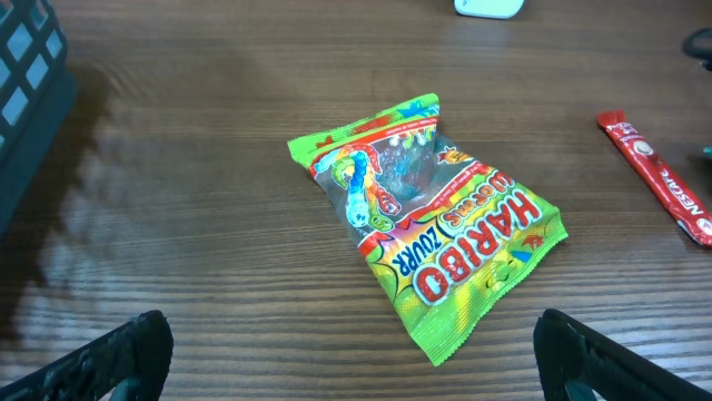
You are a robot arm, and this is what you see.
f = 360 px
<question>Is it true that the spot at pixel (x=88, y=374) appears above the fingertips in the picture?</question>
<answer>No.</answer>
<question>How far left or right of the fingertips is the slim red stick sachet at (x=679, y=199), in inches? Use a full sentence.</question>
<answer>The left-right offset of the slim red stick sachet at (x=679, y=199) with respect to the end effector is 11 inches to the right.</answer>
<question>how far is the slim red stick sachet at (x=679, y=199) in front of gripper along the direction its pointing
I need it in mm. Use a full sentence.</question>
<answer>Counting only the direction the gripper points, the slim red stick sachet at (x=679, y=199) is ahead of the jaw tips by 205 millimeters.</answer>
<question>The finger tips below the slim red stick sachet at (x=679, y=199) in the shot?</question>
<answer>Yes.</answer>
